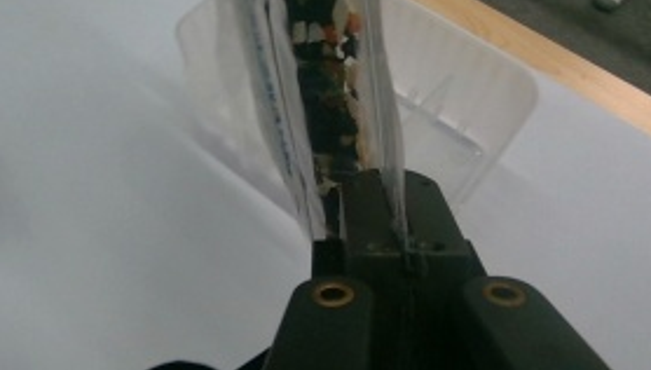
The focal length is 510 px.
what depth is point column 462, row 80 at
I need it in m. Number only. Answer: 0.385
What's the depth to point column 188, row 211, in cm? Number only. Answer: 39.5
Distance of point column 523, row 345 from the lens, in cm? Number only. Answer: 6.1
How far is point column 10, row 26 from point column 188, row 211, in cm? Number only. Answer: 26.0
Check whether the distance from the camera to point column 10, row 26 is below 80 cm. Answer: yes
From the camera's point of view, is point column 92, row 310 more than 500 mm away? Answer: no
